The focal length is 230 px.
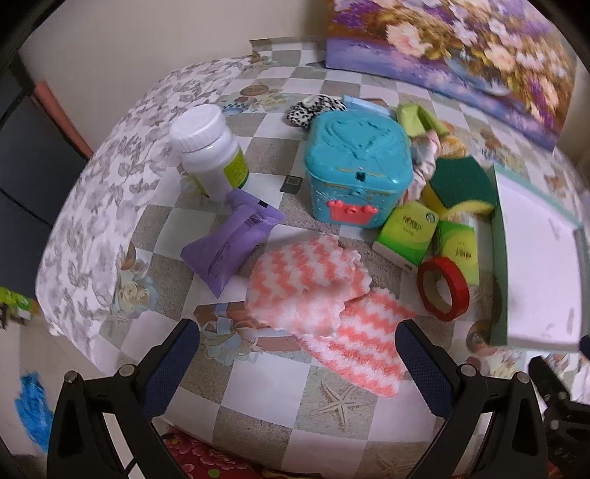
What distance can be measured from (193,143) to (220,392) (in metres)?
0.22

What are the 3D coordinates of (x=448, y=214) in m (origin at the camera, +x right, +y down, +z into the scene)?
(0.163, -0.030, 0.207)

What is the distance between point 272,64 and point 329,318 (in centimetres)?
51.3

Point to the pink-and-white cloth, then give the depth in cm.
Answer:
(323, 294), 16.2 cm

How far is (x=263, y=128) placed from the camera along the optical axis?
0.30 meters

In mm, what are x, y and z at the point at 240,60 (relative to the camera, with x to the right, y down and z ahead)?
(-134, -447, 437)

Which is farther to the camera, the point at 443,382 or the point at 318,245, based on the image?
the point at 318,245

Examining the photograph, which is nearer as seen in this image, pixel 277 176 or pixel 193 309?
pixel 193 309

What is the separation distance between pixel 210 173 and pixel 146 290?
5.88 inches

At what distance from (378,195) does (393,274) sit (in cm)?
8.6

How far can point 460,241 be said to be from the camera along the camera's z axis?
0.19 meters

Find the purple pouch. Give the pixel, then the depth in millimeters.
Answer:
(233, 245), 200 millimeters

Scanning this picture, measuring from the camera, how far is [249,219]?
202 mm

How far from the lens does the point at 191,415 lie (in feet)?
0.52

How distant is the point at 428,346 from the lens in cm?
7.6

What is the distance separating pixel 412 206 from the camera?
20.5 centimetres

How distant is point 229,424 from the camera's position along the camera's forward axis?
15.3 cm

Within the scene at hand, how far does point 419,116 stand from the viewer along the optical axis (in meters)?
0.24

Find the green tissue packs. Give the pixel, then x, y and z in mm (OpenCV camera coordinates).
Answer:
(406, 234), at (102, -6, 195)

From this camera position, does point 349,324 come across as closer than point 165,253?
Yes

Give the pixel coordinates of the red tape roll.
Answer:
[444, 290]
